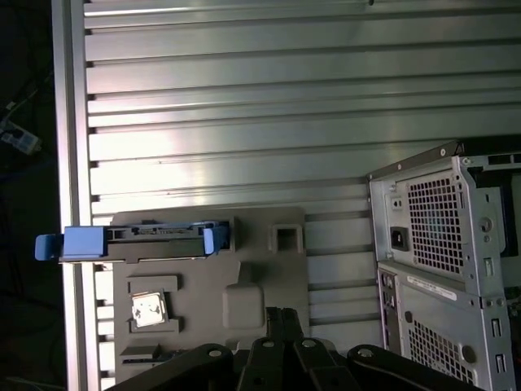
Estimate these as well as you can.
the small silver chip aperture needed (cm) ... 3.5
